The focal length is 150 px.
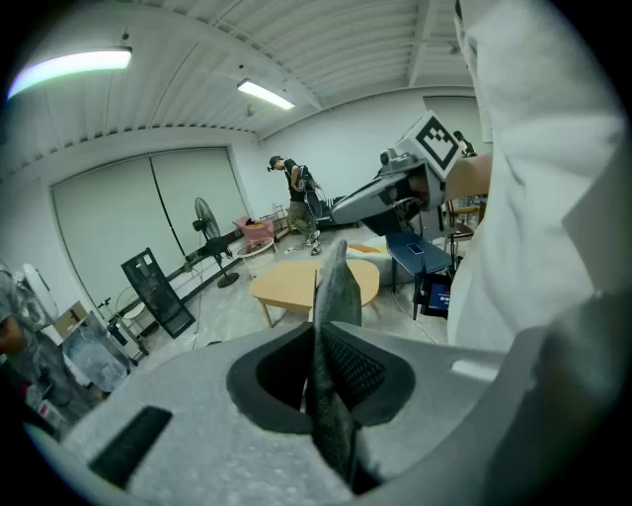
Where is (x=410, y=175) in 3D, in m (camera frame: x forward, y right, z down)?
(0.161, 0.121, -0.094)

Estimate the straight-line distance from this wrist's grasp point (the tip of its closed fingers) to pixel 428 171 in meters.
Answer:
0.19

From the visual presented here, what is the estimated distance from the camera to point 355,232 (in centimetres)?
300.8

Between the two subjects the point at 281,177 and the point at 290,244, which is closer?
the point at 290,244

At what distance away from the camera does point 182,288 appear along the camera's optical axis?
6.378ft

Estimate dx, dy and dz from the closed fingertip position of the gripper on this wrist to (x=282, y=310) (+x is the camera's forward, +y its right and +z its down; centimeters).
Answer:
(134.6, -34.8, 59.2)

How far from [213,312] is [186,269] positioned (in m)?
1.19

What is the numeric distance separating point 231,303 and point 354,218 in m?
2.08

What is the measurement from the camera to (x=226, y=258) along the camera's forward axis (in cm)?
280.6

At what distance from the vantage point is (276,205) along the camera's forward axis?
4.11 metres

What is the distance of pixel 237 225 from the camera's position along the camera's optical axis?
2876 mm

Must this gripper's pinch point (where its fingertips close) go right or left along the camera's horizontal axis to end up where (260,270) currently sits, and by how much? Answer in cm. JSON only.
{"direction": "left", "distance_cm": 84.1}

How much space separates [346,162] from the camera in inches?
127.57

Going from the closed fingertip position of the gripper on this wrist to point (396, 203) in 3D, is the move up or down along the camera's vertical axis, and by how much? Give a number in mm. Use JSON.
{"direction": "up", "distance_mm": 112}

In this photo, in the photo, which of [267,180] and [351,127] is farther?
[267,180]

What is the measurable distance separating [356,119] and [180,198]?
4049 mm

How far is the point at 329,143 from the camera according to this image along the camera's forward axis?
316.2cm

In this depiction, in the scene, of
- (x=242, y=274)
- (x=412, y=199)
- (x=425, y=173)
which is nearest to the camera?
(x=425, y=173)

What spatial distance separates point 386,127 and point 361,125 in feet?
1.84

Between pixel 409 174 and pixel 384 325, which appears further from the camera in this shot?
pixel 384 325

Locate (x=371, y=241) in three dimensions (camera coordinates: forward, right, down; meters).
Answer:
(1.730, 0.675, -0.084)

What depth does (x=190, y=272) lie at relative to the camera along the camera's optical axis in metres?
2.15

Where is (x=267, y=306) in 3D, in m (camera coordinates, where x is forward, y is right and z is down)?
(1.564, -0.545, 0.655)

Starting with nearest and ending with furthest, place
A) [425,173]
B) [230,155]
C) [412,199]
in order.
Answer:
[425,173], [412,199], [230,155]

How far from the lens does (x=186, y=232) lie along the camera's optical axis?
224.5cm

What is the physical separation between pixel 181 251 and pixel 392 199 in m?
3.22

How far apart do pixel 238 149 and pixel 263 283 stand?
355.9 centimetres
